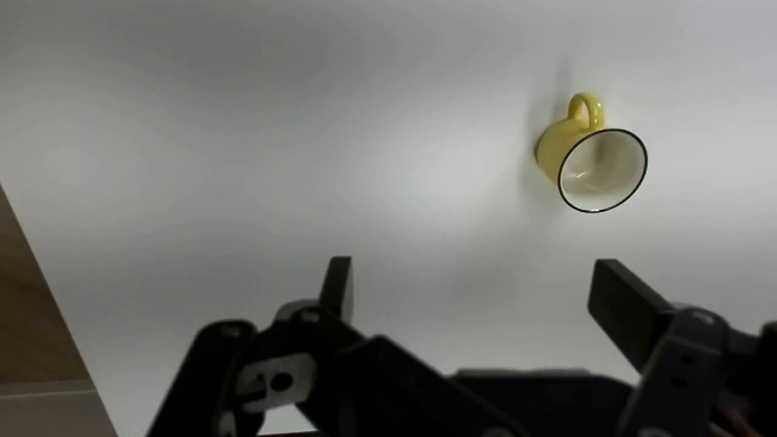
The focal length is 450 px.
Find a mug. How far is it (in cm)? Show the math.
Pixel: (592, 155)
Edges: (554, 124), (630, 196)
Apparent size = √((630 - 554)² + (196 - 124)²) = 105 px
Physical size ≈ 11.9 cm
Distance = focal length × physical size / apparent size = 450 × 11.9 / 105 = 51.0 cm
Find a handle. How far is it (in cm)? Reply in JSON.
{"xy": [584, 98], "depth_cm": 47.6}
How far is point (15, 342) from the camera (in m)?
1.720
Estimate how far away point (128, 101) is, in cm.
49.9
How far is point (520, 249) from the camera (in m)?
0.621
